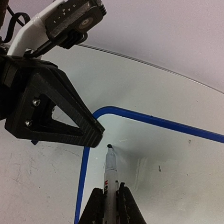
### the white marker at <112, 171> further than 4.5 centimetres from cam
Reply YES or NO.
YES.

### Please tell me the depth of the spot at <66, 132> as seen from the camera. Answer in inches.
Approximately 5.7 inches.

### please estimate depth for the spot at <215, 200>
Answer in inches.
Approximately 5.2 inches.

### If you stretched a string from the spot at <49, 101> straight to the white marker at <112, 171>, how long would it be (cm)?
Approximately 9.4 centimetres.

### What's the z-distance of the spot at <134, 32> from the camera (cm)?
Approximately 54.9 centimetres.

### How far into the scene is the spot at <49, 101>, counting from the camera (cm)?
Approximately 15.7 centimetres.

